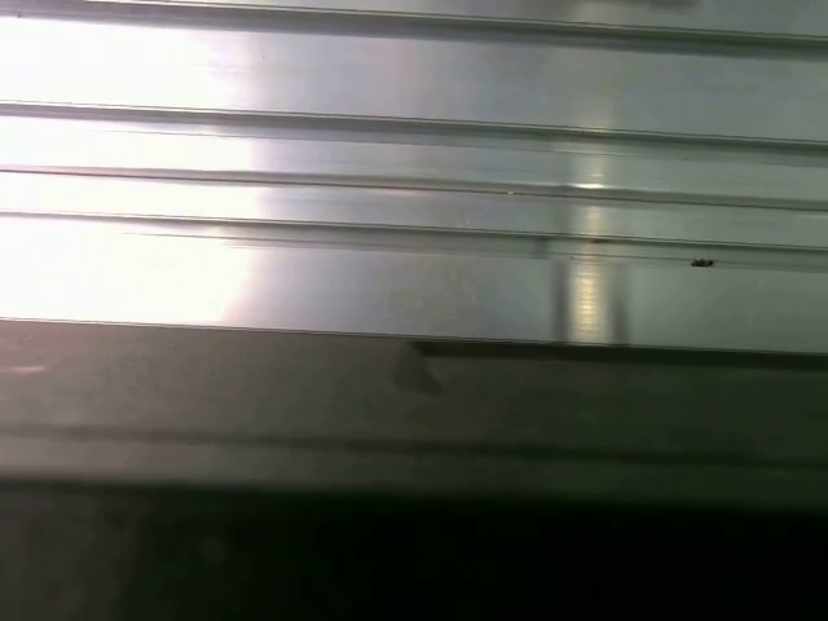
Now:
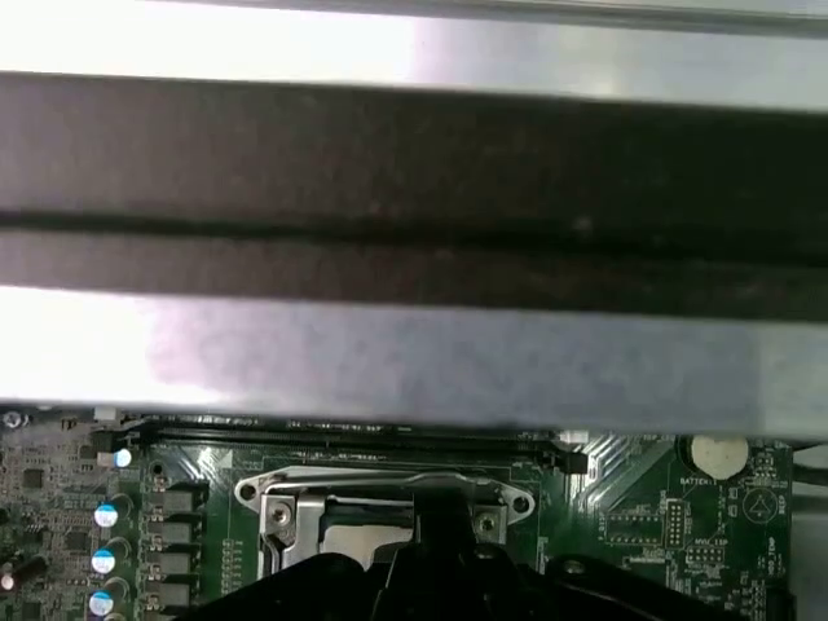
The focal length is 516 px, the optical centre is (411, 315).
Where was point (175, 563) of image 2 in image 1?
out of view
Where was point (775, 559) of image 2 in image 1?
out of view
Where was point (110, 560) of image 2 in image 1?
out of view
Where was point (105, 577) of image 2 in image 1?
out of view
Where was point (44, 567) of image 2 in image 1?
out of view
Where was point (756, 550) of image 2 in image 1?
out of view
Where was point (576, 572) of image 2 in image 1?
out of view
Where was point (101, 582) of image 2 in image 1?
out of view
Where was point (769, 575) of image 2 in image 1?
out of view
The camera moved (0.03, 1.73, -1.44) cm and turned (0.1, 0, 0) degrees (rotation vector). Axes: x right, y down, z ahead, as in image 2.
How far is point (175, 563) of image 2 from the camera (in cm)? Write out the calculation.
Same point in image 1: out of view, so can't triangulate
Depth ≈ 16.9 cm
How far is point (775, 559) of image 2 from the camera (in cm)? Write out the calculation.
Same point in image 1: out of view, so can't triangulate
Depth ≈ 17.8 cm
